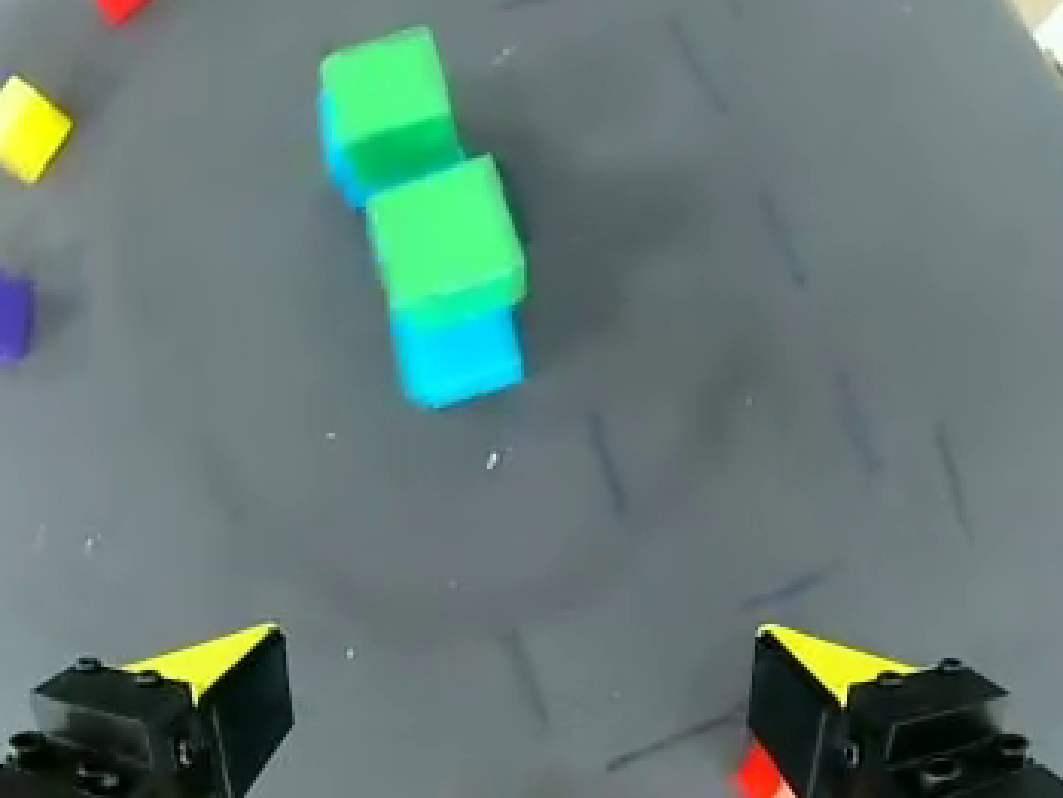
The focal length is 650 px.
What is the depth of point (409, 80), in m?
0.149
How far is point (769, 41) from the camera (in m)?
0.216
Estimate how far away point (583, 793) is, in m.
0.182
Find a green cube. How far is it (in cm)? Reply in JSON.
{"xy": [440, 226], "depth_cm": 14.4}
